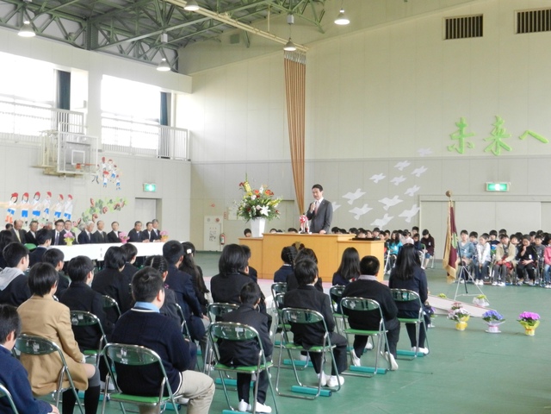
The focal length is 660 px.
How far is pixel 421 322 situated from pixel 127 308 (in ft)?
10.5

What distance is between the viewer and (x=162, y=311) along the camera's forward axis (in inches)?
202

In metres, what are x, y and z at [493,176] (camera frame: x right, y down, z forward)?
(6.13, -0.86, 18.64)

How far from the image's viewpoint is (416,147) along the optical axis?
1961cm

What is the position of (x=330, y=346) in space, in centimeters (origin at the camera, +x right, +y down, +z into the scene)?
(46, 117, 561)

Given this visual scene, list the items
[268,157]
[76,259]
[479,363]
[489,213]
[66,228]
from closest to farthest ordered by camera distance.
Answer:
[76,259], [479,363], [66,228], [489,213], [268,157]

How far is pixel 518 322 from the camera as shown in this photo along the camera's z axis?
9422mm

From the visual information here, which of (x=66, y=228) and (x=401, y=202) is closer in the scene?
(x=66, y=228)

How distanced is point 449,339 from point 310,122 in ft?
45.1

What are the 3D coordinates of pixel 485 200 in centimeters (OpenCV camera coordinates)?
(597, -18, 1881)

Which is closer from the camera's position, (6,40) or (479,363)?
(479,363)

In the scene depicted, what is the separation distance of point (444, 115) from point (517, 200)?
318 centimetres

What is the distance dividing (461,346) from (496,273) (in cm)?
763

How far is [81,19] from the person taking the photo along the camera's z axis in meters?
20.0

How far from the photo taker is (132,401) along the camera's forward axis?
3.95 metres

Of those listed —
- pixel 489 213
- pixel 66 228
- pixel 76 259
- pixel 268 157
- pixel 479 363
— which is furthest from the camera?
pixel 268 157

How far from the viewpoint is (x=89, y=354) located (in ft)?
16.9

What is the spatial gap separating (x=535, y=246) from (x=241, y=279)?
35.9 ft

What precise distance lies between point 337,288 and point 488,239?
10.4 m

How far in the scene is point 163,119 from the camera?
76.6 ft

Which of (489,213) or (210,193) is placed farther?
(210,193)

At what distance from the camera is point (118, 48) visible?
70.2 feet

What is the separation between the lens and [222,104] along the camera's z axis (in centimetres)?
2300
